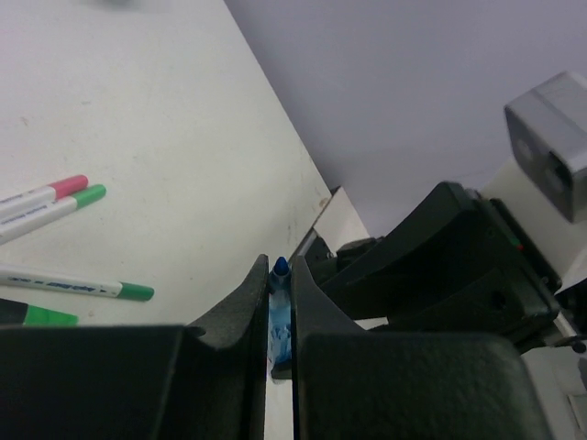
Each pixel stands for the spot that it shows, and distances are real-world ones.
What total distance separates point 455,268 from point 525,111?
0.07m

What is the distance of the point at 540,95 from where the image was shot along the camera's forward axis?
12.7 cm

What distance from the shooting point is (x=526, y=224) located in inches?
6.14

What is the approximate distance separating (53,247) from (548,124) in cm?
30.8

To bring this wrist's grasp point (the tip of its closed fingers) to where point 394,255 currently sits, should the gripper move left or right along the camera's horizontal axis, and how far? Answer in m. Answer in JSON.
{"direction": "right", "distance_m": 0.055}

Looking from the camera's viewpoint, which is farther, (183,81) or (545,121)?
(183,81)

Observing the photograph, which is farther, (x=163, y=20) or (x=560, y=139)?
(x=163, y=20)

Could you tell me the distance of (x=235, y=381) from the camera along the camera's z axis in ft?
0.21

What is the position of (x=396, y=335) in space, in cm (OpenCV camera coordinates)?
(1.0, 1.1, 3.5)

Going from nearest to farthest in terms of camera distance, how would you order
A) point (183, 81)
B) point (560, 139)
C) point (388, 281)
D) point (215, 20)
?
point (560, 139), point (388, 281), point (183, 81), point (215, 20)

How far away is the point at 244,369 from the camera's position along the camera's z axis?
0.249ft

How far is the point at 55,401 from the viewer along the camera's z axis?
0.03m

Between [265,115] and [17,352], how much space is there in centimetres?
61.1

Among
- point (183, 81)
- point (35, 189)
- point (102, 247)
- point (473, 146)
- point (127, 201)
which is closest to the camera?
point (35, 189)

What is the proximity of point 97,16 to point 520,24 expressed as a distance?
58.8 centimetres

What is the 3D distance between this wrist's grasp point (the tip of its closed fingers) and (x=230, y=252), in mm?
282

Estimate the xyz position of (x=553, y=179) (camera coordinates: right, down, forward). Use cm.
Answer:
(9.4, -1.6, 13.1)

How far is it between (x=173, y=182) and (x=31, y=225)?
0.494 ft

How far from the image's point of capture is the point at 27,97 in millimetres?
287

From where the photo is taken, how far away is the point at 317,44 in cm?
65.3

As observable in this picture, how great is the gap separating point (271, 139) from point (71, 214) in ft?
1.21

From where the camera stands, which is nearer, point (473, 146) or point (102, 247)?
point (102, 247)

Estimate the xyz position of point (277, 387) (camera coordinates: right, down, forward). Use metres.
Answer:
(-0.024, 0.184, 0.397)

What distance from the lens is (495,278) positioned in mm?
138

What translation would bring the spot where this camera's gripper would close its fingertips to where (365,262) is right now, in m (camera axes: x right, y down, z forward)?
(0.042, -0.004, 0.036)

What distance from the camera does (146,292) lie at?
0.999 feet

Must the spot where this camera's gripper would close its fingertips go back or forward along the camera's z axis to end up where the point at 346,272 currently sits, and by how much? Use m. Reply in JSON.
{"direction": "forward", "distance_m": 0.039}
